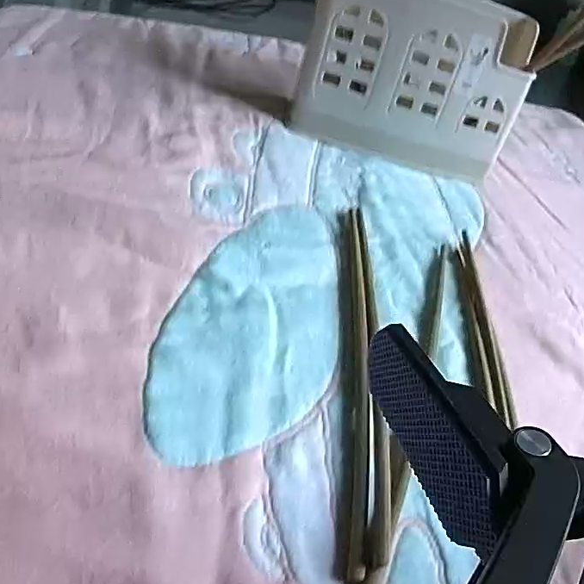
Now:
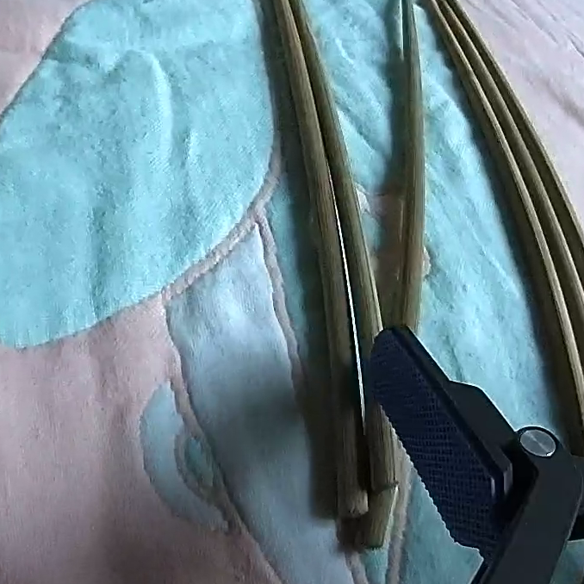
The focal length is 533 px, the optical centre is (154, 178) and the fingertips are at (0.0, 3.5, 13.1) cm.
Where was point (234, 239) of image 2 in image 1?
[307, 420]
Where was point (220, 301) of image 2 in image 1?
[295, 455]
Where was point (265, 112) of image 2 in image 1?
[335, 342]
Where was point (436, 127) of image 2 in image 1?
[442, 360]
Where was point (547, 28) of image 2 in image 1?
[546, 279]
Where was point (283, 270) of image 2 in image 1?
[333, 443]
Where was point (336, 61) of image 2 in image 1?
[385, 307]
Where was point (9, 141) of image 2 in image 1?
[173, 337]
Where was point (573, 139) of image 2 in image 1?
[541, 369]
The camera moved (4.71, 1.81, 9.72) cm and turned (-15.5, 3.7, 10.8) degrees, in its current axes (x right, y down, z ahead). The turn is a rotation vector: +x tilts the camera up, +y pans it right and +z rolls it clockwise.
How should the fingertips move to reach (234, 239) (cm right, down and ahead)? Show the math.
In image 1: (307, 420)
Lens distortion: too large to triangulate
Depth by eye ≈ 14.8 cm
Right of the camera = (x − centre x) × depth ÷ focal length = (234 − 154) × 14.8 ÷ 533 = 2.2 cm
Down from the camera = (y − centre y) × depth ÷ focal length = (239 − 178) × 14.8 ÷ 533 = 1.7 cm
Offset = (right, down, depth) − fingertips = (2.2, 1.7, 14.8) − (0.0, 3.5, 13.1) = (2.2, -1.8, 1.7) cm
Would the fingertips close on that exact spot? no
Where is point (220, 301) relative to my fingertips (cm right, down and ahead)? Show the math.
In image 1: (295, 455)
Lens distortion: too large to triangulate
Depth by eye ≈ 13.6 cm
Right of the camera = (x − centre x) × depth ÷ focal length = (220 − 154) × 13.6 ÷ 533 = 1.7 cm
Down from the camera = (y − centre y) × depth ÷ focal length = (301 − 178) × 13.6 ÷ 533 = 3.1 cm
Offset = (right, down, depth) − fingertips = (1.7, 3.1, 13.6) − (0.0, 3.5, 13.1) = (1.7, -0.4, 0.5) cm
Would the fingertips close on that exact spot? maybe
